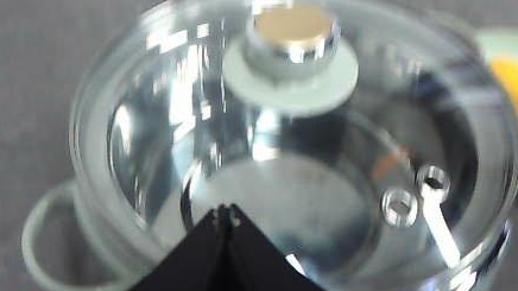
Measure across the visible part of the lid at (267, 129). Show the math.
True span ≈ 23.7 cm
Edges: (81, 86), (517, 187)
Span in pixels = √((517 - 81)² + (187 - 86)²) = 448 px
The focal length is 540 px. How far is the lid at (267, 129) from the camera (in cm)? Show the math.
Depth = focal length × true span / span in pixels = 540 × 23.7 / 448 = 28.6 cm
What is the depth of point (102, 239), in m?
0.256
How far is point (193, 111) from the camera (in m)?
0.376
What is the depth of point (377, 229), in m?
0.311
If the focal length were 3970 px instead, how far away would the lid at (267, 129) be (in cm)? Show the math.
Depth = focal length × true span / span in pixels = 3970 × 23.7 / 448 = 210.0 cm
